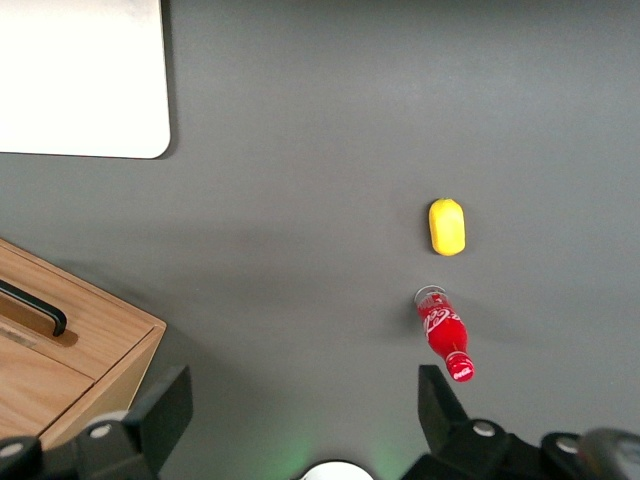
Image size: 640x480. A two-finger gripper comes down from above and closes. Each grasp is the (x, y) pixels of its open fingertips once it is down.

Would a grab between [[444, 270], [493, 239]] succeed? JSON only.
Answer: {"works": false, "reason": "misses"}

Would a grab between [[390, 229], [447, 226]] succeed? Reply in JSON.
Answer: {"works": false, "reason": "finger_hits_object"}

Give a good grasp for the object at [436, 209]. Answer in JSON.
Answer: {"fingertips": [[422, 227], [465, 221]]}

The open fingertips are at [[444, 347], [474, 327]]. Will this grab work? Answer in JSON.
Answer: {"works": false, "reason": "finger_hits_object"}

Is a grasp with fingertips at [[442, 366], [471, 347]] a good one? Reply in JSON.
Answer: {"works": true}

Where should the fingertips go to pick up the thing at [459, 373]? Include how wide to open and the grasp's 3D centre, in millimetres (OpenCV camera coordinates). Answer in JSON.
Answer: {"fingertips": [[435, 363], [474, 348]], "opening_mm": 49, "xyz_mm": [154, 137, 454]}

